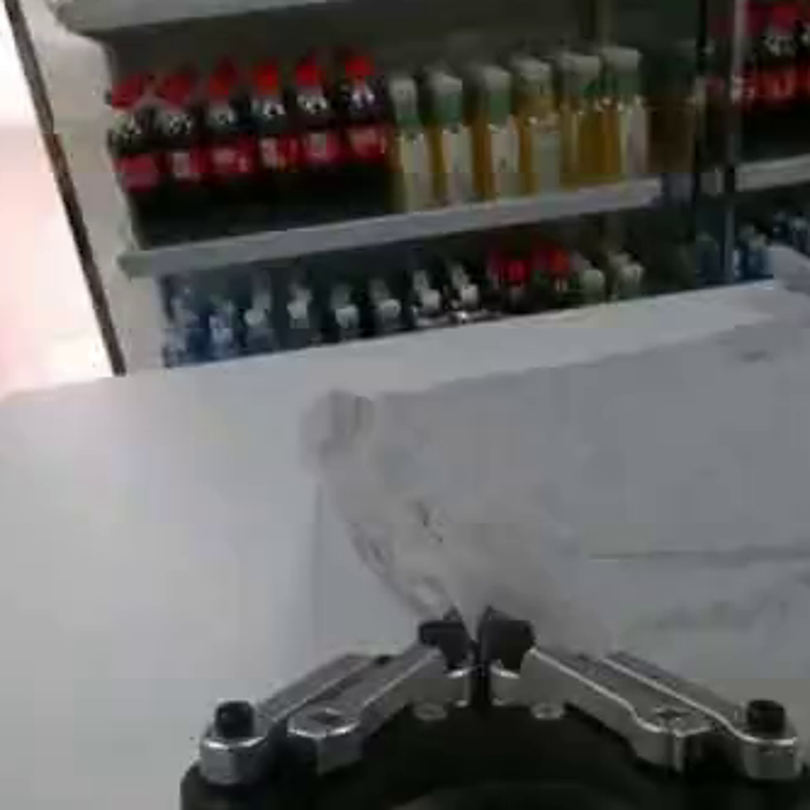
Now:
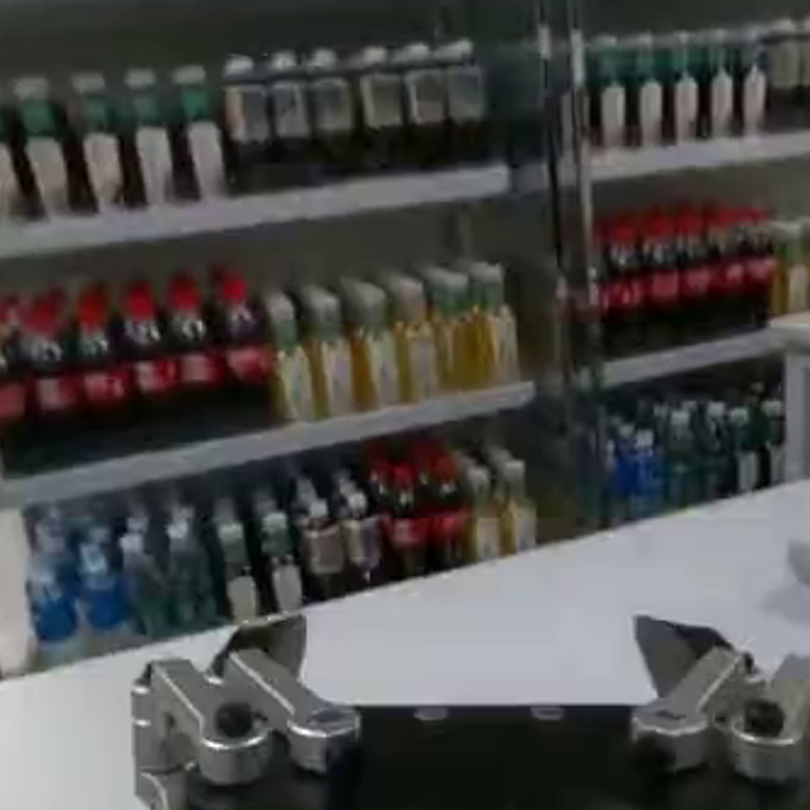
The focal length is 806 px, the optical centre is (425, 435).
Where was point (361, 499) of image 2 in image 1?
[473, 292]
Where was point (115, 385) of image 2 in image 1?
[241, 161]
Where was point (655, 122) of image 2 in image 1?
out of view
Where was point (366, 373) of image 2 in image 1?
[485, 161]
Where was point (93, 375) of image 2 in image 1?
[221, 150]
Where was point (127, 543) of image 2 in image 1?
[252, 318]
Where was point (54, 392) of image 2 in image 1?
[185, 165]
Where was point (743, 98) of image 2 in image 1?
out of view
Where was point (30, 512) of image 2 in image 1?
[164, 281]
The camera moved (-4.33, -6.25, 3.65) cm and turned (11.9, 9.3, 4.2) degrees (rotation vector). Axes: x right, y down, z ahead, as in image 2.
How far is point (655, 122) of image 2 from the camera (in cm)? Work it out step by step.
Match in image 1: out of view, so can't triangulate
Depth by eye ≈ 141.1 cm
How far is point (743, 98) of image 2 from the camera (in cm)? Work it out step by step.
Match in image 1: out of view, so can't triangulate
Depth by eye ≈ 145.3 cm
